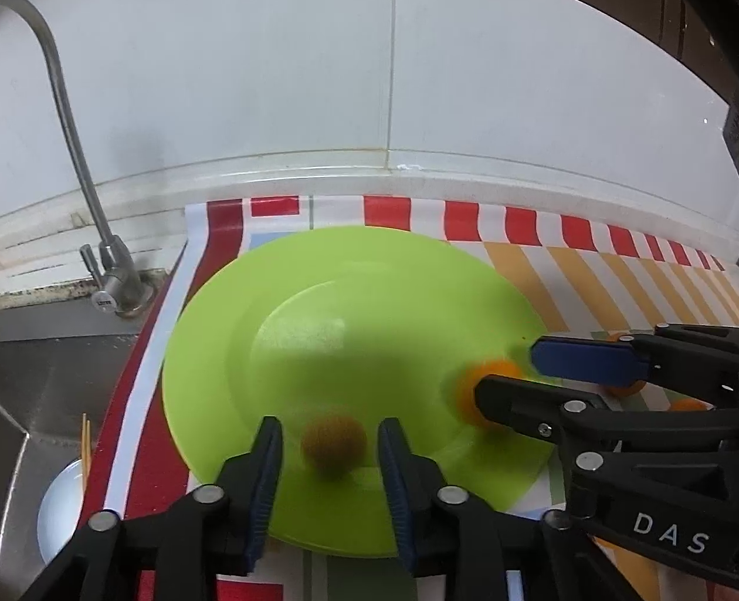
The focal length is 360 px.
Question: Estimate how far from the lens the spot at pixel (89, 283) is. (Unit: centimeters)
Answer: Approximately 25.4 cm

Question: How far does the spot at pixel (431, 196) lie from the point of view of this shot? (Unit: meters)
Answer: Approximately 0.312 m

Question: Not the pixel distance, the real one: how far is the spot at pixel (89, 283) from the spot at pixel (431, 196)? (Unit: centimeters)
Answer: Approximately 32.0 cm

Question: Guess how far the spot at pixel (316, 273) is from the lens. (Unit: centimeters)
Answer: Approximately 24.3 cm

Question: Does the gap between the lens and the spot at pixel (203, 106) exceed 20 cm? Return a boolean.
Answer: True

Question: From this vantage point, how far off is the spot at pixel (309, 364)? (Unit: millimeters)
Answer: Approximately 192 mm

